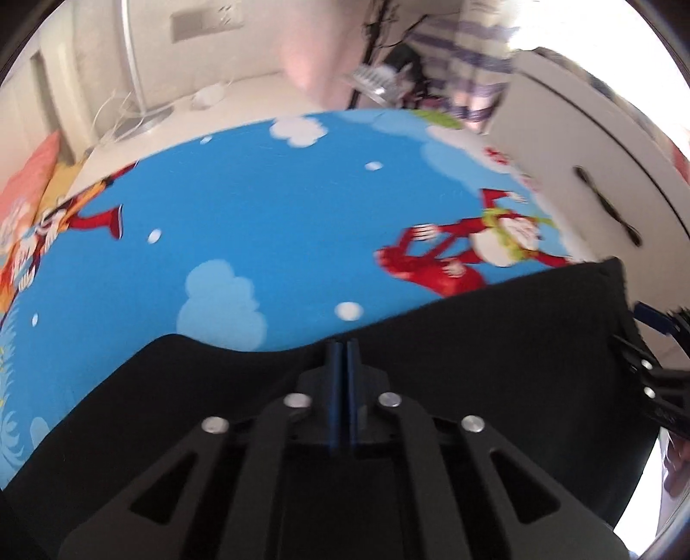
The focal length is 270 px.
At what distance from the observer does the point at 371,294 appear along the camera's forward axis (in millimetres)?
147

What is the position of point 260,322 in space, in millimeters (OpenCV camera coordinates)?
(-44, 19, 134)

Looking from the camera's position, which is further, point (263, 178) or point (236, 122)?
point (236, 122)

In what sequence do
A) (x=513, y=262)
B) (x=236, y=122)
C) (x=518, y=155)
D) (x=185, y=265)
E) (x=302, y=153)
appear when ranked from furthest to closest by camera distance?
1. (x=236, y=122)
2. (x=518, y=155)
3. (x=302, y=153)
4. (x=513, y=262)
5. (x=185, y=265)

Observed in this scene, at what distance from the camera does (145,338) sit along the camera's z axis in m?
0.121

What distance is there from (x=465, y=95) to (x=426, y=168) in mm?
244

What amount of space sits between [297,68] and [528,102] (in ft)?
1.833

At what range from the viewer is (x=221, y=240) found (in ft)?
0.522

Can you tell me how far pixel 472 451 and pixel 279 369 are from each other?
0.267 feet

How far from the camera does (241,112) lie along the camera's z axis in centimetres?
33.6

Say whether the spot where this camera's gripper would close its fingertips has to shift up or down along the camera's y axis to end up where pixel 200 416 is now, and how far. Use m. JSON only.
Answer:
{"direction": "down", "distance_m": 0.022}

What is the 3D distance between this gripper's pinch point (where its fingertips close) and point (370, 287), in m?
0.042

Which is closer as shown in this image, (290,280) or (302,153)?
(290,280)

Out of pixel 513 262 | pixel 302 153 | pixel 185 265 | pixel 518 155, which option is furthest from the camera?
pixel 518 155

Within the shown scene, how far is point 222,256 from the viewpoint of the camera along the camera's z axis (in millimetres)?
153

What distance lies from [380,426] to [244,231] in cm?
14.4

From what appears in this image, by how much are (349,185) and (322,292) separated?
95mm

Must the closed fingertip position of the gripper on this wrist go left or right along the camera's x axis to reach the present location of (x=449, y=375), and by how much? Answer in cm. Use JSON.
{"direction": "right", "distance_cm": 4.8}

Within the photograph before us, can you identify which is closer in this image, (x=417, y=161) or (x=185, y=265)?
(x=185, y=265)

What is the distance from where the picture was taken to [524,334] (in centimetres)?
12.2

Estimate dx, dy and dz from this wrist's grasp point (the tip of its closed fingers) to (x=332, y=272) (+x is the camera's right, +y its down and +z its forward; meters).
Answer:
(-0.007, -0.043, 0.023)

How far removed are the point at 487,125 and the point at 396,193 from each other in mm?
238

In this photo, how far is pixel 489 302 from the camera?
5.27 inches

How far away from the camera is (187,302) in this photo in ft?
0.444

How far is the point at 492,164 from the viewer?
249 mm

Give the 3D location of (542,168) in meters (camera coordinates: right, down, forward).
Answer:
(0.235, -0.140, 0.233)

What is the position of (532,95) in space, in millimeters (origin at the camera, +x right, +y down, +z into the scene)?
(222, -226, 197)
